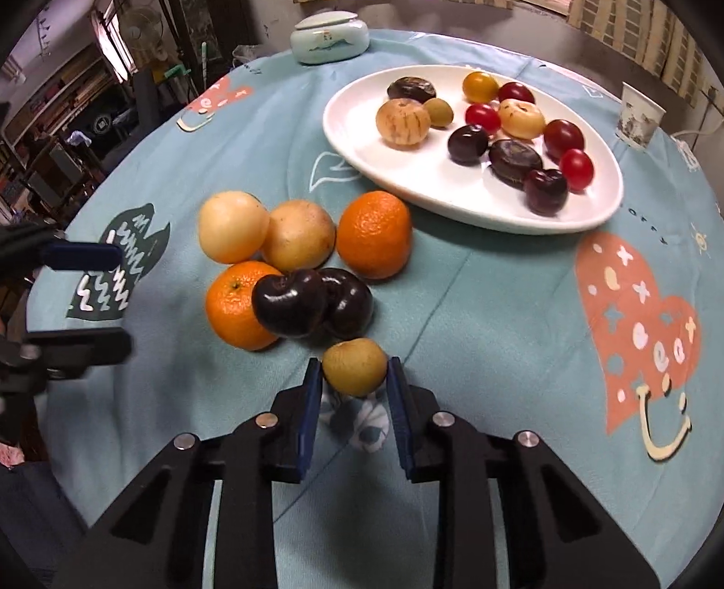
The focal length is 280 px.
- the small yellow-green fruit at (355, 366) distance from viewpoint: 4.3 in.
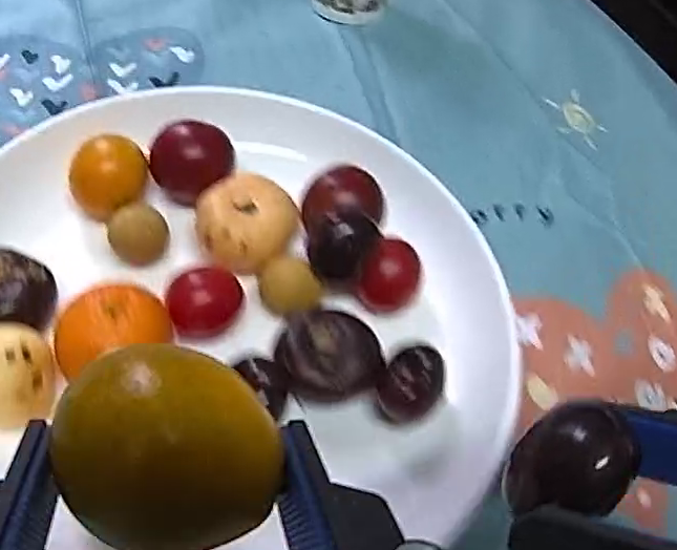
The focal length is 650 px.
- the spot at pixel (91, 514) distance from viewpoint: 3.9 in.
